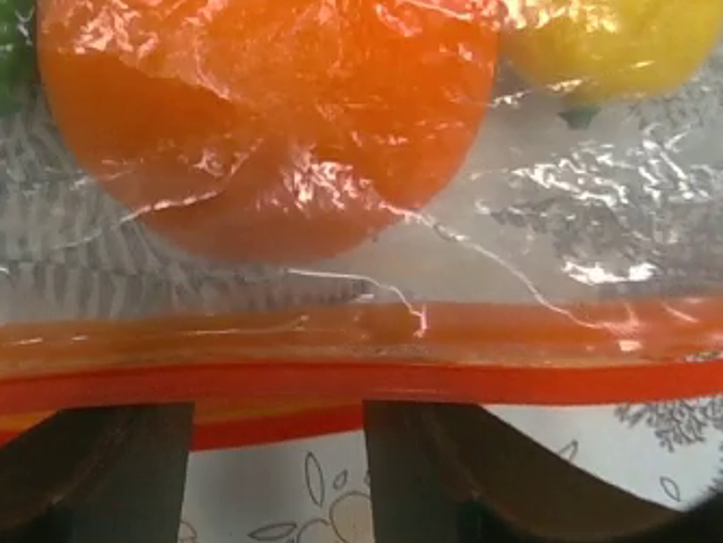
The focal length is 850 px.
Relative to my fingertips, how far to the side is the thin plastic sheet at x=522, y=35, in cm? Leave out the unit. Positive means right. Answer: 4.2
How far forward along the tool axis does the thin plastic sheet sit relative to the gripper's fingertips, in cm? Leave out the unit. Answer: 3.8
